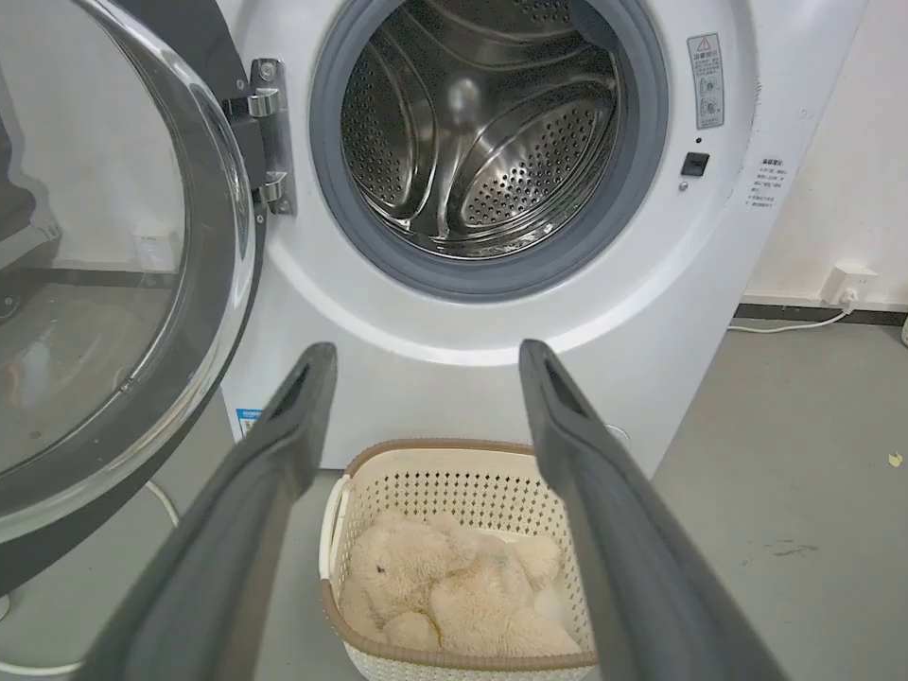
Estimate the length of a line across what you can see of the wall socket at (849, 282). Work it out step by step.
Physical size ≈ 11.4 cm
Edges: (835, 306), (861, 264)
Apparent size = sqrt((861 - 835)^2 + (306 - 264)^2) = 49 px
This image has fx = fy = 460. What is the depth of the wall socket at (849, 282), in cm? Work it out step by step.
Depth = focal length * physical size / apparent size = 460 * 11.4 / 49 = 107.0 cm
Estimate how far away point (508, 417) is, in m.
0.61
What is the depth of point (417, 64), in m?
0.69
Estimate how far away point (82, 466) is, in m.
0.27
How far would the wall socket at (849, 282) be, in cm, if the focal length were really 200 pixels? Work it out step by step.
Depth = focal length * physical size / apparent size = 200 * 11.4 / 49 = 46.5 cm
